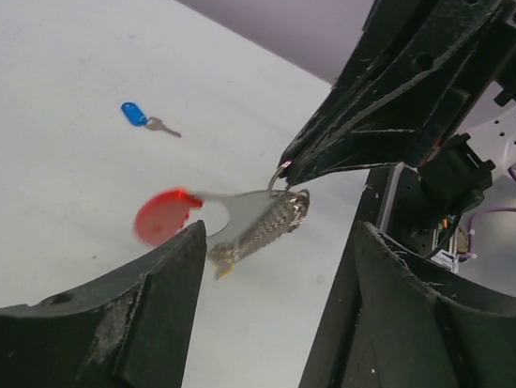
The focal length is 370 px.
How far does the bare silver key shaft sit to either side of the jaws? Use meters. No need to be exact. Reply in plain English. The arm's lateral step to align the jaws with the bare silver key shaft is 0.18 m left.
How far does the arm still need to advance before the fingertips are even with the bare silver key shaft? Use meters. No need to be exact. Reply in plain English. The bare silver key shaft lies ahead of the gripper tips, along the gripper axis, by 0.32 m.
